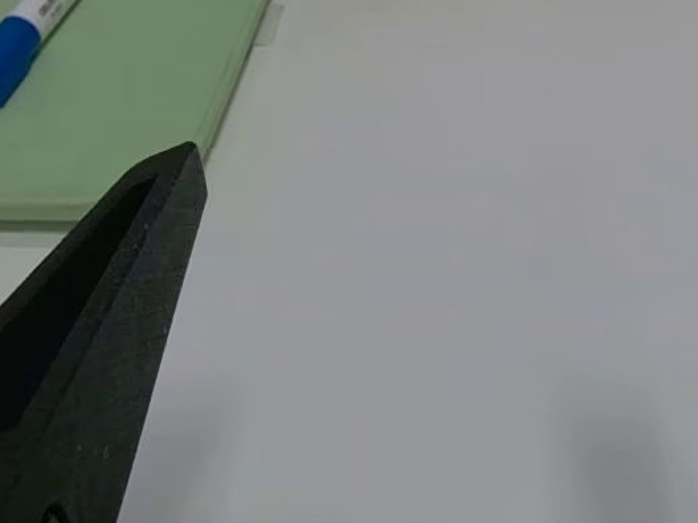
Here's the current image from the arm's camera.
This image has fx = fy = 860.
- nearer to lens (the spot at pixel (253,491) / the spot at pixel (53,142)): The spot at pixel (253,491).
- the spot at pixel (644,421) → the spot at pixel (450,419) length: 5 cm.
- point-to-point distance the spot at pixel (253,491)–the spot at pixel (315,232): 9 cm.
